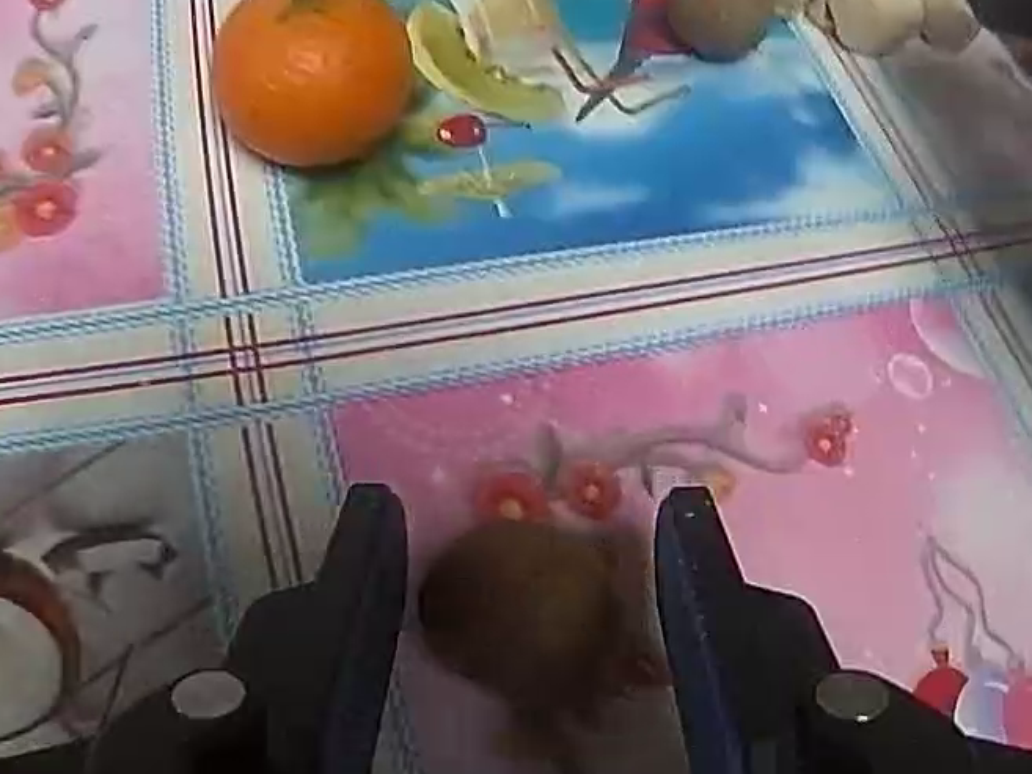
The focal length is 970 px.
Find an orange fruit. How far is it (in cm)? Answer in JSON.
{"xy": [308, 60], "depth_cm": 15.3}
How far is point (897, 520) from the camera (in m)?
0.15
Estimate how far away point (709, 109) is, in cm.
20.2
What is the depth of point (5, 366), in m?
0.14
